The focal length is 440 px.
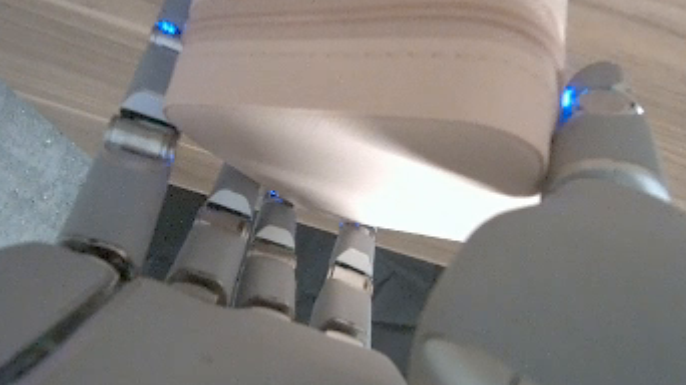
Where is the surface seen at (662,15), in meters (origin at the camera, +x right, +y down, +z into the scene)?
(0.111, -0.057, 0.153)

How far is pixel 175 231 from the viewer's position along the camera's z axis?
0.618m

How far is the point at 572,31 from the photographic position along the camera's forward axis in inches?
6.74

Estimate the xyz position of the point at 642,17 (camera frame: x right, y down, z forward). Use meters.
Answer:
(0.106, -0.057, 0.156)

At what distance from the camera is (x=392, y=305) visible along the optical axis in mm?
644

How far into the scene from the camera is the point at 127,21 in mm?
256

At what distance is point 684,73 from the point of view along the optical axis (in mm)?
176

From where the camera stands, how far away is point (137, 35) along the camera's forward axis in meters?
0.268

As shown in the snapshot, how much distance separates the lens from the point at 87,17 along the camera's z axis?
0.265 metres

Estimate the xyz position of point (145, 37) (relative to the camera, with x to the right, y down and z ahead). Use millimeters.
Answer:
(-117, -86, 268)

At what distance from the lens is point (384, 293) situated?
25.46 inches

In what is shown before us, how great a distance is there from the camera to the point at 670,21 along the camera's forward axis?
0.155 metres
